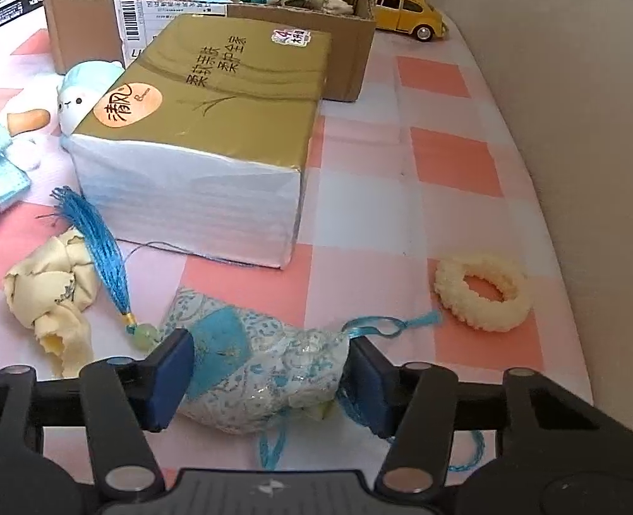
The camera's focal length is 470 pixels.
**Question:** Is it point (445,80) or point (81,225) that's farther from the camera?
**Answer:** point (445,80)

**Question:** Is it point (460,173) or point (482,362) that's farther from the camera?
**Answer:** point (460,173)

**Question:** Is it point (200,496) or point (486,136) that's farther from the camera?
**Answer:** point (486,136)

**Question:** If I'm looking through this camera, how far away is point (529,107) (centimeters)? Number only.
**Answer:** 29.8

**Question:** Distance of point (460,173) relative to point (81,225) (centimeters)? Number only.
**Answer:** 21.2

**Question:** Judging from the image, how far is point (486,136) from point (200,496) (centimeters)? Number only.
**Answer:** 30.9

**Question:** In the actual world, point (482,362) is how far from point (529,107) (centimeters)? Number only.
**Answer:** 20.0

